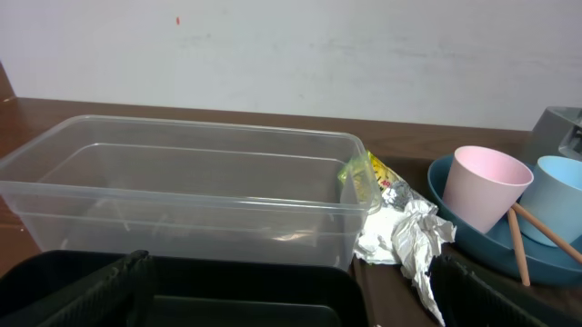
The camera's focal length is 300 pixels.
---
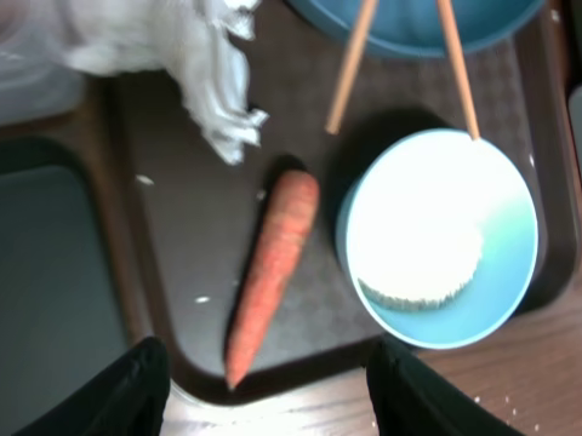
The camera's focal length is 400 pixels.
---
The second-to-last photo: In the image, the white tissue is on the right.
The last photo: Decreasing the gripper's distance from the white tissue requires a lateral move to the left.
